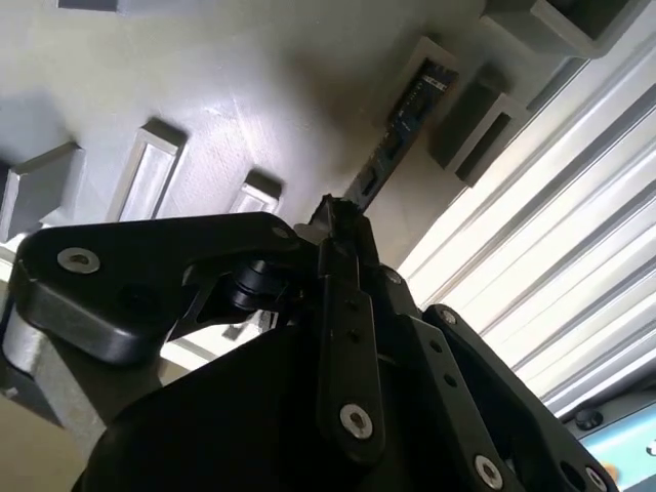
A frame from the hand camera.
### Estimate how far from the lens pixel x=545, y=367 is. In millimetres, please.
Depth: 255 mm.

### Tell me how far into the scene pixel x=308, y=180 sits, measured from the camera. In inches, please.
The camera is 7.3 in from pixel x=308, y=180.

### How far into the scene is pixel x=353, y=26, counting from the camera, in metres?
I'd say 0.156 m.

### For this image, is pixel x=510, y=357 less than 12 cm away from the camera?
No

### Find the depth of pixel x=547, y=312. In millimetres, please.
It's 233 mm away.

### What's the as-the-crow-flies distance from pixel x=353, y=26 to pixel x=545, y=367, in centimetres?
I'd say 23.0 cm.

